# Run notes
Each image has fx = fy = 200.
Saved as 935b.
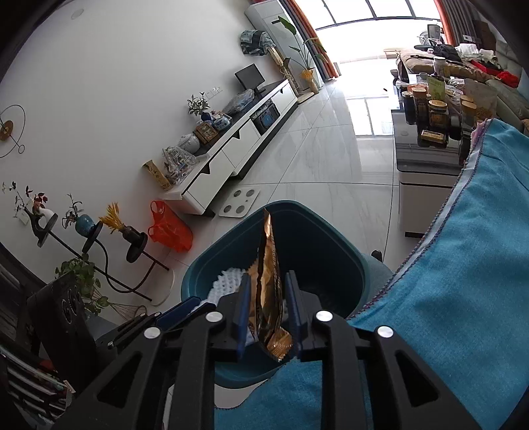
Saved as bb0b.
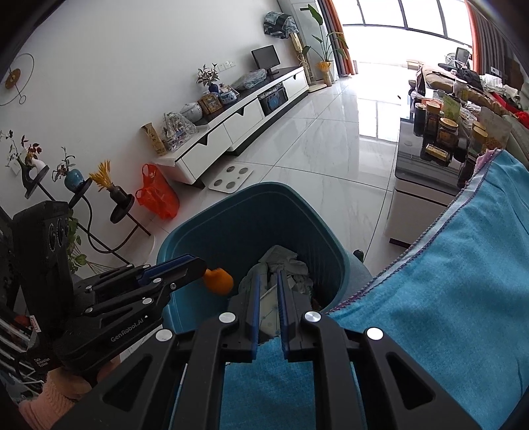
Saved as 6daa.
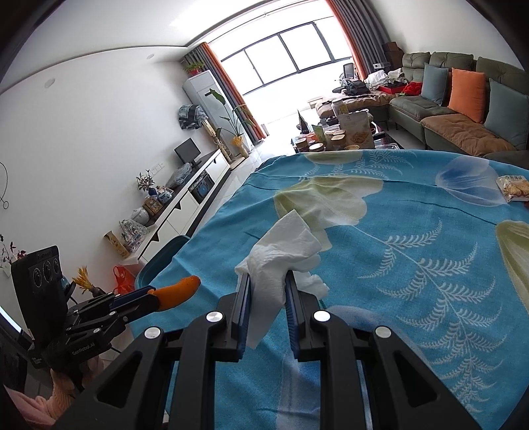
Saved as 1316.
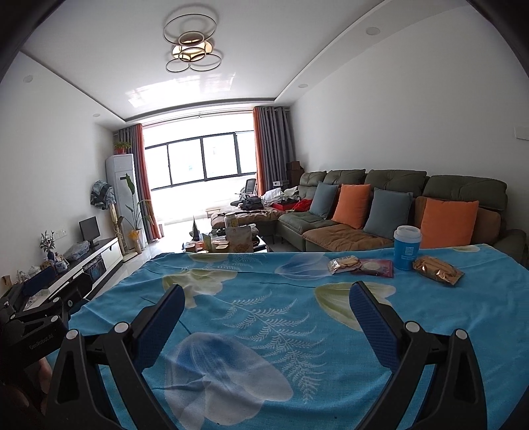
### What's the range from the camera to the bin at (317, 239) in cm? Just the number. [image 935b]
24

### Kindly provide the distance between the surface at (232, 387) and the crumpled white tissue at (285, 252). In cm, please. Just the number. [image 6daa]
13

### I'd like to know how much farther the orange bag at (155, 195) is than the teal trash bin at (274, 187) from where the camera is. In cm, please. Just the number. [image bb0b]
99

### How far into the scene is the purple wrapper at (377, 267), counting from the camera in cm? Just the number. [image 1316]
34

